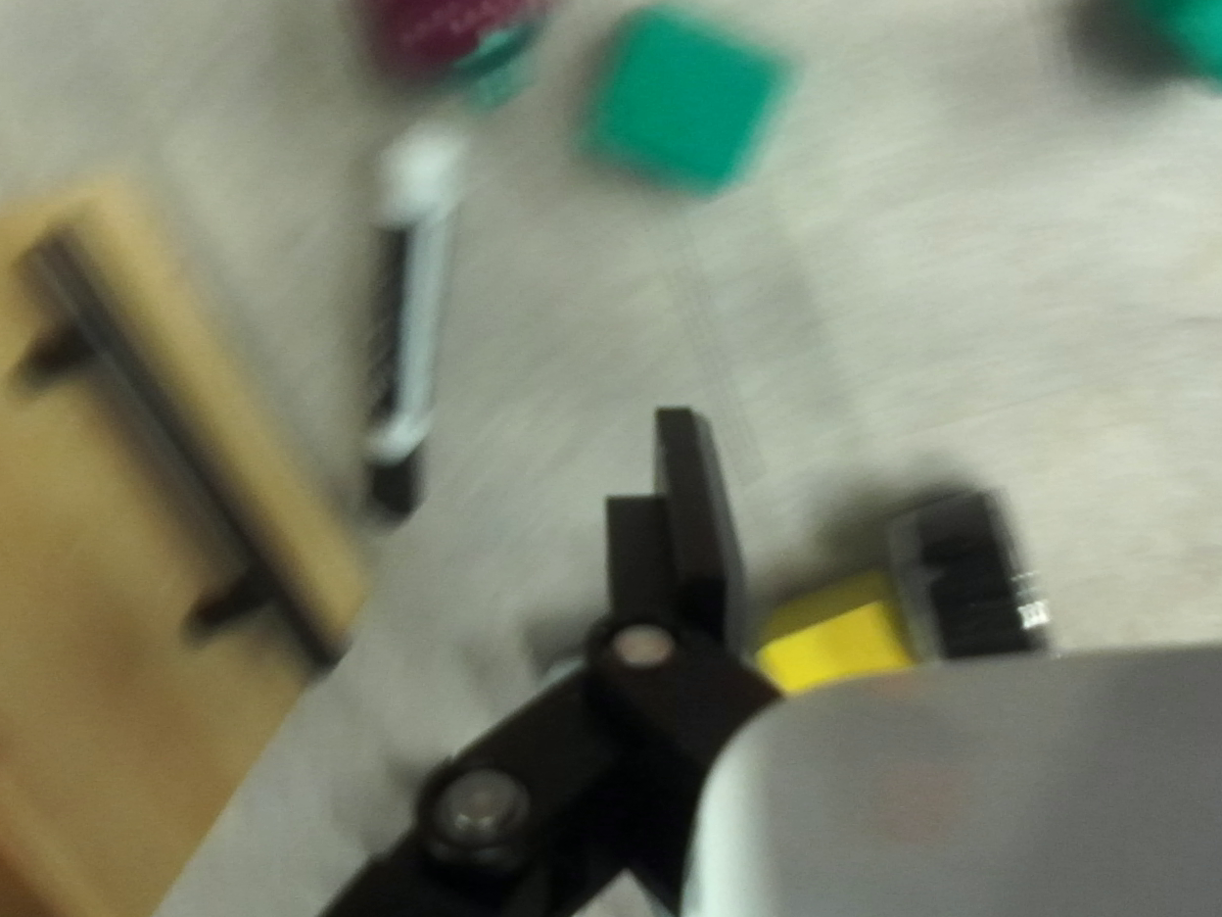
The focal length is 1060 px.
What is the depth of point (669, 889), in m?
0.12
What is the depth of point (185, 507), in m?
0.29
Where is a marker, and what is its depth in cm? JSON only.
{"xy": [420, 169], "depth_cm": 29.3}
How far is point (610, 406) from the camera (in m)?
0.33
